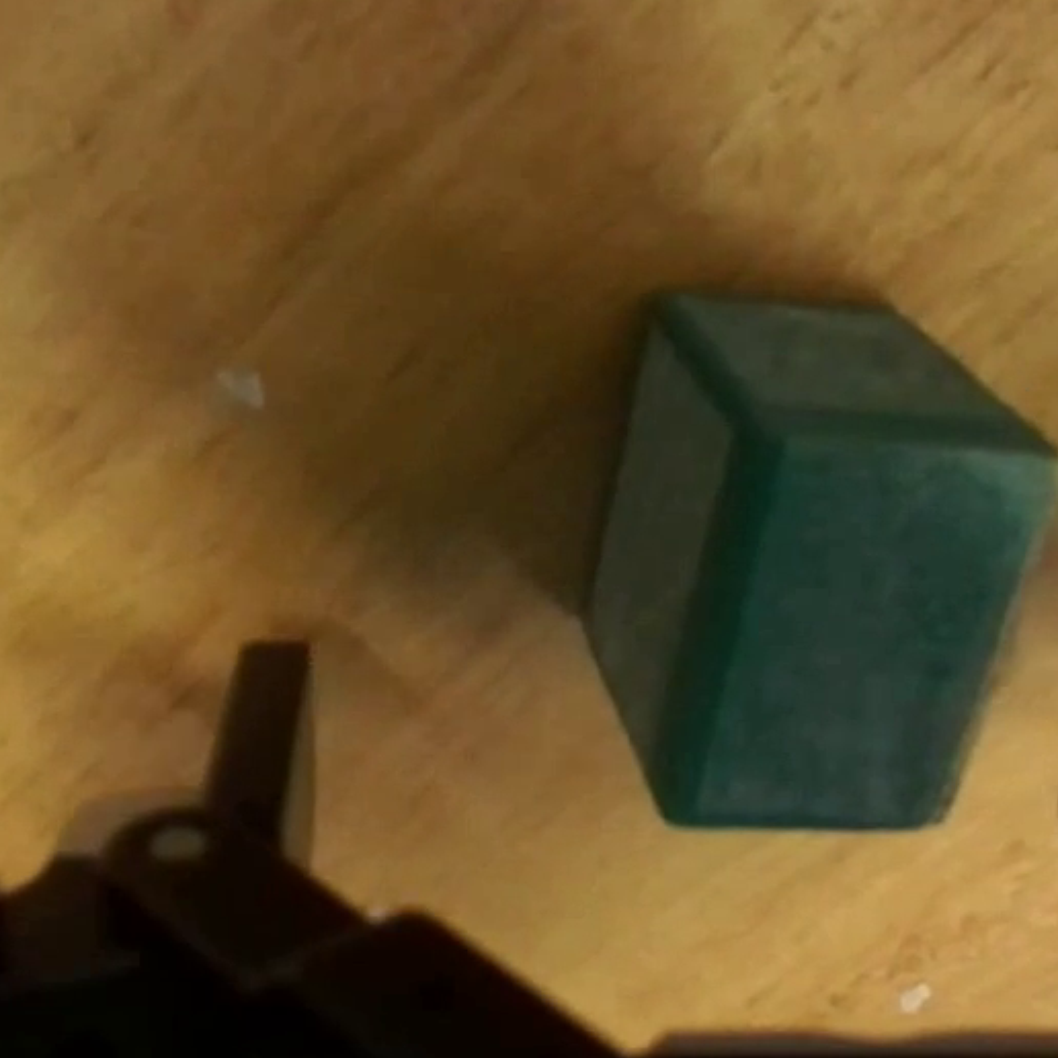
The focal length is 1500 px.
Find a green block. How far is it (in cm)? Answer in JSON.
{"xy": [864, 632], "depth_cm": 13.0}
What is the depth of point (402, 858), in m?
0.183
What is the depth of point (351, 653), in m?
0.167
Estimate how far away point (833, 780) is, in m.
0.137
